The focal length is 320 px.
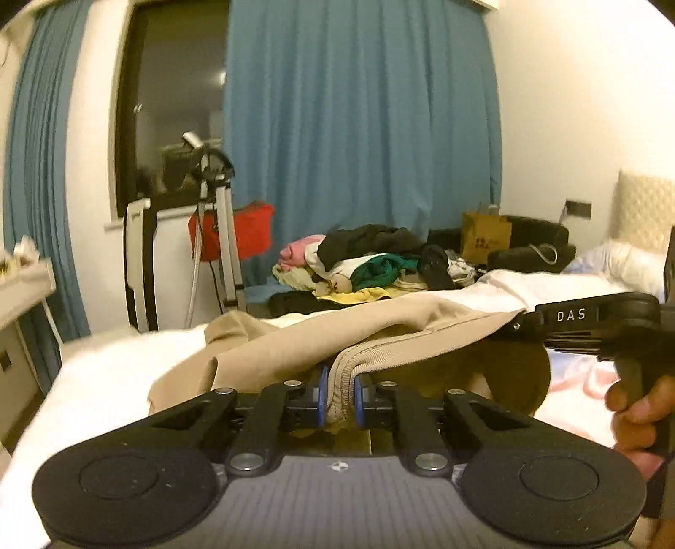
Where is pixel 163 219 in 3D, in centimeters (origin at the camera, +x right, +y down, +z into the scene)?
(-91.6, -39.4, 137.6)

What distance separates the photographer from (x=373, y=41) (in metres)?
1.359

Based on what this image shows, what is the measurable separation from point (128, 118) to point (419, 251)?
5.715 ft

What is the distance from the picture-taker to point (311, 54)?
1.282 metres

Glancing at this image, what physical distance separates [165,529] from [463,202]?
6.805 ft

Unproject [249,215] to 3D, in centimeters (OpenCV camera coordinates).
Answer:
(-35.6, -31.0, 112.7)

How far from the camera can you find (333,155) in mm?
1509

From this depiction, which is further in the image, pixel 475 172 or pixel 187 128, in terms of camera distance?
pixel 475 172

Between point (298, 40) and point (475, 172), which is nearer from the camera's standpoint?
point (298, 40)

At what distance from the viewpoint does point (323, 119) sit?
1416 millimetres

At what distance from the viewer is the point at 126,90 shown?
1.166 meters

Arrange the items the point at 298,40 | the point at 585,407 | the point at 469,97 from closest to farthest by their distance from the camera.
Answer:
the point at 585,407
the point at 298,40
the point at 469,97

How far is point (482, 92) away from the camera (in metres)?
1.656

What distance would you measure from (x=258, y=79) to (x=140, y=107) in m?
0.720

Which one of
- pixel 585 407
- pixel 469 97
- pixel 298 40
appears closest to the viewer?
pixel 585 407

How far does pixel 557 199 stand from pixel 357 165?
121.0 cm

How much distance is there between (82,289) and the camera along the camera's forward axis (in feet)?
4.299

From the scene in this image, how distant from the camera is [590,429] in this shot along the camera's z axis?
276 millimetres

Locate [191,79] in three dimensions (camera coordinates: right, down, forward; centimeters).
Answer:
(-84.9, -122.0, 129.6)

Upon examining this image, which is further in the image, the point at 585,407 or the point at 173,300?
the point at 173,300

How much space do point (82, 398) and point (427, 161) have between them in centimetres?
181.0

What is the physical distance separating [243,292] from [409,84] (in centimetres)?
147.2

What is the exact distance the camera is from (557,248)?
1.304m
